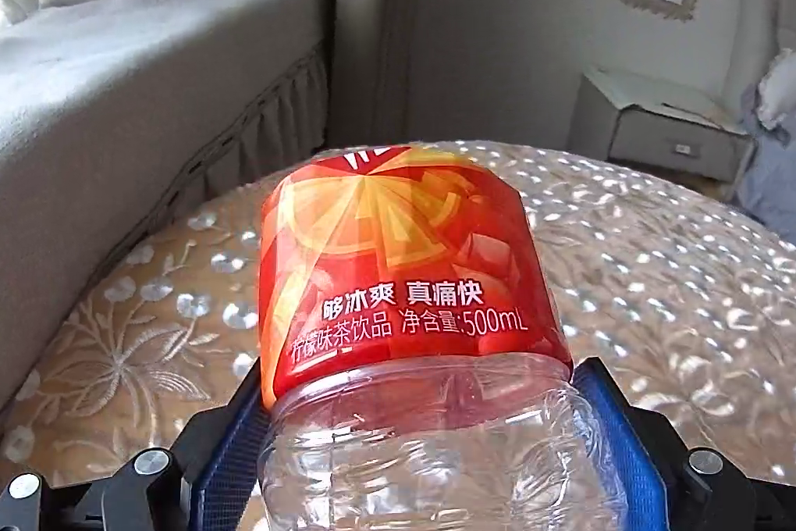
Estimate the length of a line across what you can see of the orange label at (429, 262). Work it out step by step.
Actual size ~ 6.6 cm
Edge pixels: (259, 286), (534, 249)
Size in pixels = sqrt((534 - 259)**2 + (286 - 249)**2) = 277 px
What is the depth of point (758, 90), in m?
1.137
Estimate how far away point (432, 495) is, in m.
0.078
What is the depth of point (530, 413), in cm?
8.4
